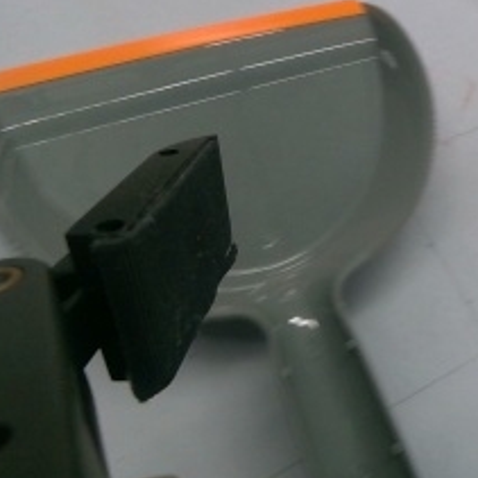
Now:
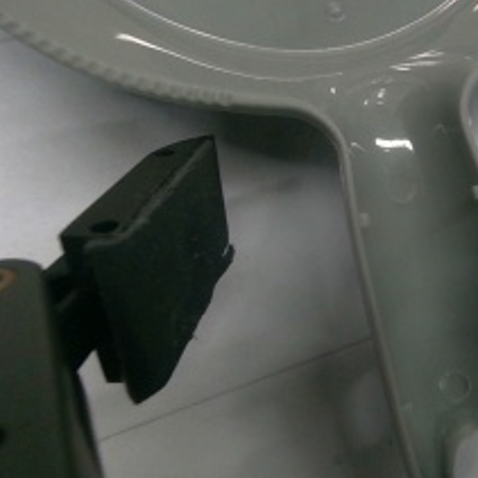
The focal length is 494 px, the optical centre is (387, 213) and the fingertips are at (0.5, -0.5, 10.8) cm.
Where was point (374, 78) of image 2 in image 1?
[287, 283]
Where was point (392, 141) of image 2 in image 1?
[302, 320]
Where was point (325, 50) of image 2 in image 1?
[255, 269]
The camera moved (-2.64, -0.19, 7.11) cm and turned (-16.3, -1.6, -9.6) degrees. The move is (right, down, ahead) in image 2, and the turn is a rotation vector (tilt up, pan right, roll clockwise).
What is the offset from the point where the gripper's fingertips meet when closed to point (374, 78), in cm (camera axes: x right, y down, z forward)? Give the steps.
In image 1: (287, 283)
Lens distortion: small
Corrected for the turn = (287, 283) rotated by (16.3, 1.6, 9.6) degrees = (302, 126)
Disparity in x = 302 − 374 = -72 px
Pixels from centre = 302 − 387 = -85 px
Depth = (focal length × move right − pixels from centre × move ahead) ÷ disparity = (494 × (-2.64) − (-85) × 7.11) ÷ (-72) = (-1304.16 − (-604.35)) ÷ (-72) = -699.81 ÷ (-72) = 9.7 cm
Right of the camera = (x − centre x) × depth ÷ focal length = (374 − 387) × 9.7 ÷ 494 = -0.3 cm
Down from the camera = (y − centre y) × depth ÷ focal length = (78 − 213) × 9.7 ÷ 494 = -2.7 cm
Offset = (right, down, depth) − fingertips = (-0.3, -2.7, 9.7) − (0.5, -0.5, 10.8) = (-0.8, -2.2, -1.1) cm
Between the fingers? no
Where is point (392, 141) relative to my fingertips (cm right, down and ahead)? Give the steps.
In image 1: (302, 320)
Lens distortion: small
Corrected for the turn = (302, 320) rotated by (16.3, 1.6, 9.6) degrees = (313, 164)
Disparity in x = 313 − 392 = -79 px
Pixels from centre = 313 − 387 = -74 px
Depth = (focal length × move right − pixels from centre × move ahead) ÷ disparity = (494 × (-2.64) − (-74) × 7.11) ÷ (-79) = (-1304.16 − (-526.14)) ÷ (-79) = -778.02 ÷ (-79) = 9.8 cm
Right of the camera = (x − centre x) × depth ÷ focal length = (392 − 387) × 9.8 ÷ 494 = 0.1 cm
Down from the camera = (y − centre y) × depth ÷ focal length = (141 − 213) × 9.8 ÷ 494 = -1.4 cm
Offset = (right, down, depth) − fingertips = (0.1, -1.4, 9.8) − (0.5, -0.5, 10.8) = (-0.4, -0.9, -1.0) cm
Between the fingers? maybe
